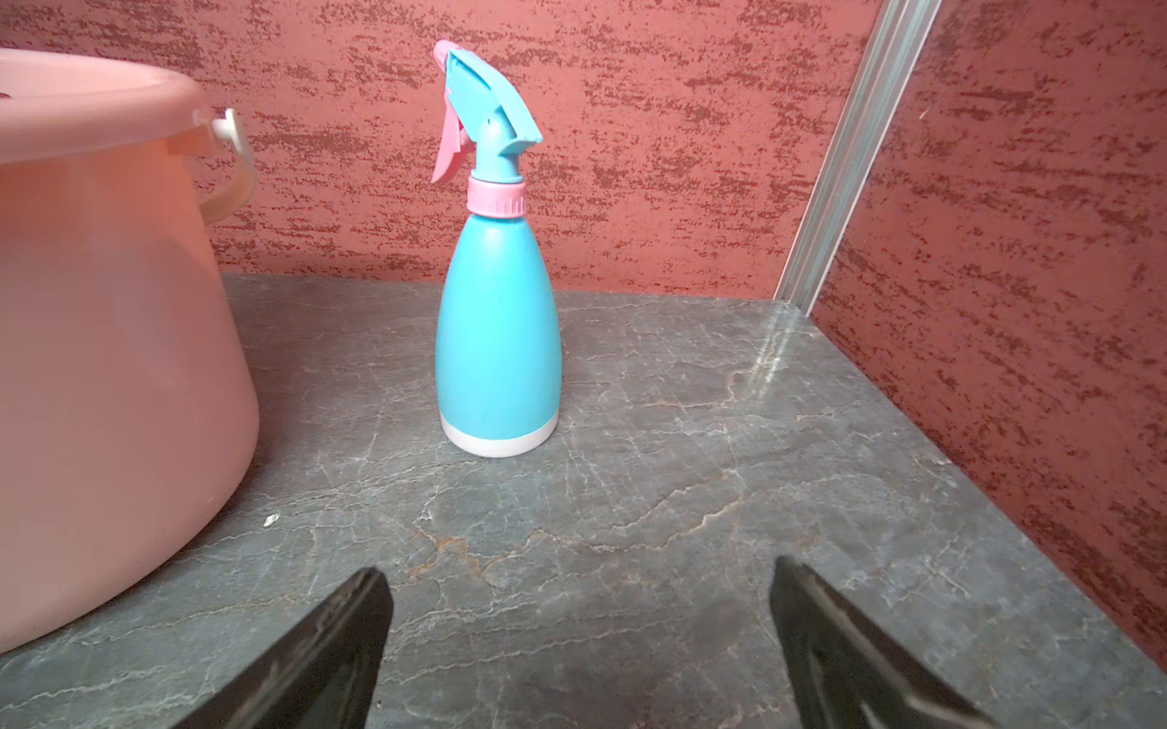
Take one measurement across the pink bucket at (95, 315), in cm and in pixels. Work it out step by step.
True size ≈ 21.6 cm
Opposite edges: (129, 62), (129, 587)
Size in the image = 587 - 62 = 525 px
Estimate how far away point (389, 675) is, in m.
0.170
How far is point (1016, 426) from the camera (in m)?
0.289
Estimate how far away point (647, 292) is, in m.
0.514
